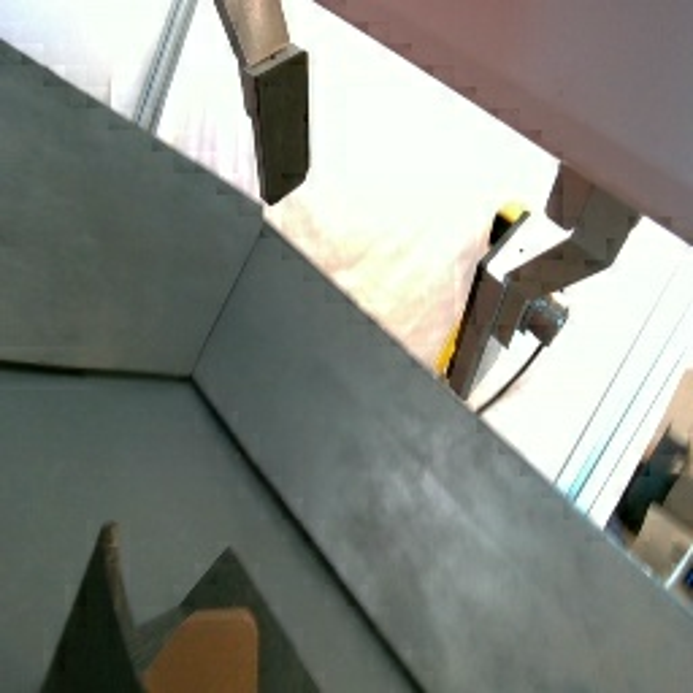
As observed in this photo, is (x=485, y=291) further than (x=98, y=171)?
No

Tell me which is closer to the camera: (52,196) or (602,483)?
(52,196)

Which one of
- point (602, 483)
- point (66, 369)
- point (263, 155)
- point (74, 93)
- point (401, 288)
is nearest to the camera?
point (263, 155)

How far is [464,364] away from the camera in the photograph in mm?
121

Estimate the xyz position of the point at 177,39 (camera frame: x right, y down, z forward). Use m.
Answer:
(-0.331, -0.479, 0.864)

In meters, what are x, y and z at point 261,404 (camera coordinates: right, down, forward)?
(-0.084, 0.045, 0.462)

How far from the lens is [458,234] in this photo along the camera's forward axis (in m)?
0.588

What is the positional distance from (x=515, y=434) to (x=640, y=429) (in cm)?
13.0

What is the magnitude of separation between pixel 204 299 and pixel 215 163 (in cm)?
38.7

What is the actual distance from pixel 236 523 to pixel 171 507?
5.7cm

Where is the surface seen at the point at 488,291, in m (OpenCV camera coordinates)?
(0.038, -0.011, 0.106)

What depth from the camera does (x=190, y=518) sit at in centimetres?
33.6

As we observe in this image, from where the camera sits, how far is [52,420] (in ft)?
1.062

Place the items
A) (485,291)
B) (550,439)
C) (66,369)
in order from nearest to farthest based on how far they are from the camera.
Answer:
1. (485,291)
2. (66,369)
3. (550,439)

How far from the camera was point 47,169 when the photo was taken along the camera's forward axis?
36.9 centimetres

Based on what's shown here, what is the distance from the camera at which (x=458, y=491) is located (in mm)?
415

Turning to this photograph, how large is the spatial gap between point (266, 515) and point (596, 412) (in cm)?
37.6

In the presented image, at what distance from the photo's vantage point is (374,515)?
0.401 meters

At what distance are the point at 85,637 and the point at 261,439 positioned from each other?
0.259 meters

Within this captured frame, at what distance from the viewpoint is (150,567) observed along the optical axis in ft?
0.920

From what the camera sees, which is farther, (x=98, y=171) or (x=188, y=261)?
(x=188, y=261)

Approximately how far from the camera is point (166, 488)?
1.127ft

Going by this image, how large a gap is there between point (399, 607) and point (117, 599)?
0.249 metres
